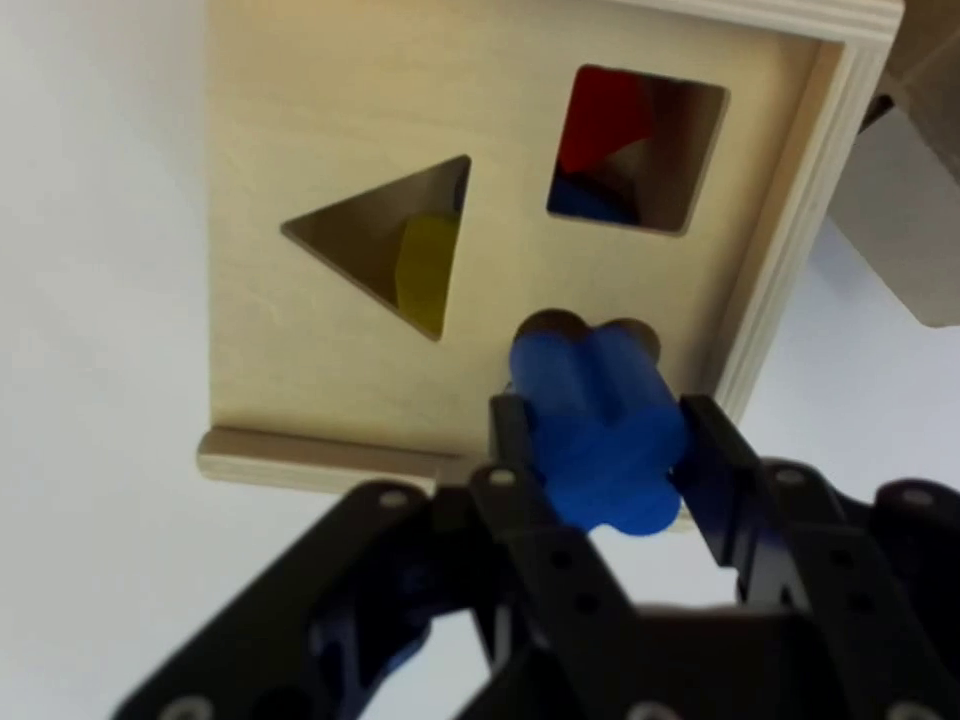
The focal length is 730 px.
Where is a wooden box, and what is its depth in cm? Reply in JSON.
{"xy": [373, 88], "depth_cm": 15.4}
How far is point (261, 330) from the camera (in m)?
0.181
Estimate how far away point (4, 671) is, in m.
0.440
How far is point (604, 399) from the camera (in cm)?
15.7
